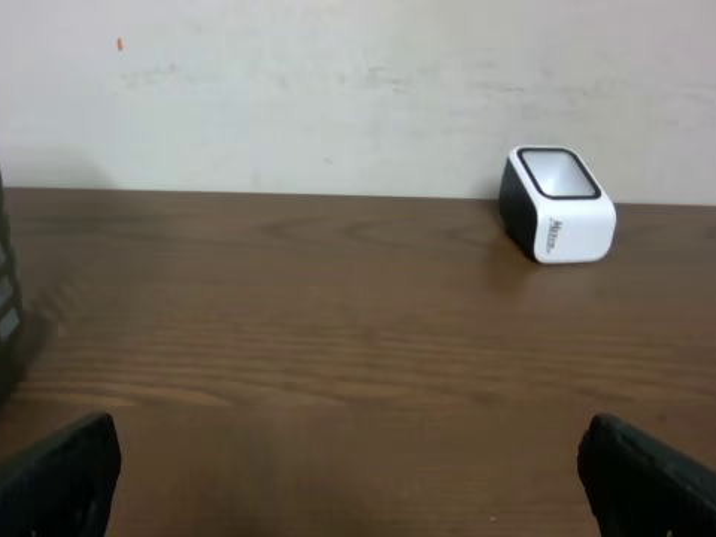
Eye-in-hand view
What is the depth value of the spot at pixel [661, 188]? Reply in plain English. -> Measured from the camera, the spot at pixel [661, 188] is 65.2 centimetres away.
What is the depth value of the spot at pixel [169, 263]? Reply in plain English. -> Measured from the camera, the spot at pixel [169, 263] is 45.1 centimetres away.
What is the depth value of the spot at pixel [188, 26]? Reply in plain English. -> Measured from the camera, the spot at pixel [188, 26] is 50.7 centimetres away.
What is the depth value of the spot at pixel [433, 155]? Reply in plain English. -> Measured from the camera, the spot at pixel [433, 155] is 60.2 centimetres away.
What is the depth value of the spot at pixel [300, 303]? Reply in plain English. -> Measured from the camera, the spot at pixel [300, 303] is 41.3 centimetres away.
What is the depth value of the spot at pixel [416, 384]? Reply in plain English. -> Measured from the camera, the spot at pixel [416, 384] is 34.1 centimetres away.
